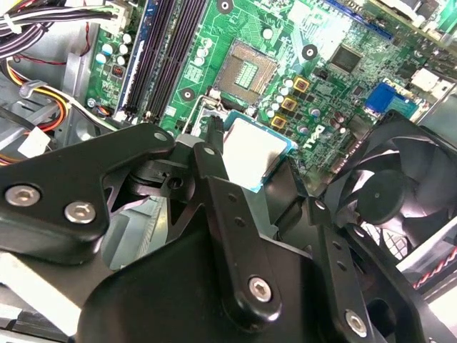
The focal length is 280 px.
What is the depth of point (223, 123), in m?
0.145
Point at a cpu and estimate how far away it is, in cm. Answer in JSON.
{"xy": [253, 151], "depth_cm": 14.9}
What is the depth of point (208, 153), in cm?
11.2
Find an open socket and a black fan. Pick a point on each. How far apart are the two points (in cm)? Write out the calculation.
Open socket: pixel (249, 71), depth ≈ 23.2 cm
Black fan: pixel (400, 189), depth ≈ 16.8 cm
Offset in the image plane ≈ 12.6 cm
Depth offset = 23.2 − 16.8 = 6.4 cm
Total distance = √(offset in the image plane² + depth offset²) = √(12.6² + 6.4²) = 14.1 cm
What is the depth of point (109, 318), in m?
0.051
